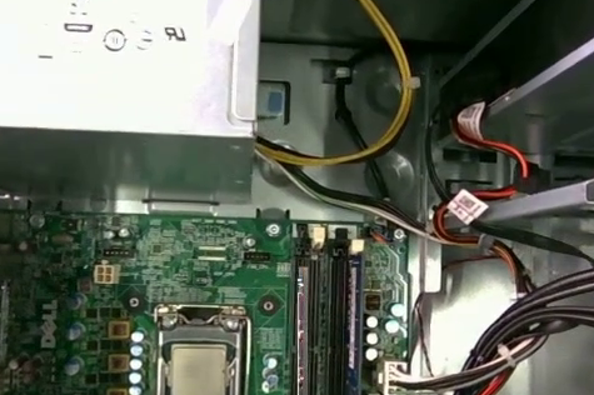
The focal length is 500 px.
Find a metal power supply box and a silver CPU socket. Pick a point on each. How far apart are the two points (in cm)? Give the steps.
Metal power supply box: pixel (81, 71), depth ≈ 14.0 cm
Silver CPU socket: pixel (204, 340), depth ≈ 27.4 cm
Difference across the image ≈ 10.2 cm
Depth difference = 27.4 - 14.0 = 13.4 cm
Distance = √(difference across the image² + depth difference²) = √(10.2² + 13.4²) = 16.8 cm
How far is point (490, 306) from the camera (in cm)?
30.8
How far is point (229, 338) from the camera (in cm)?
27.5
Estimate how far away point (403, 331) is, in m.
0.28
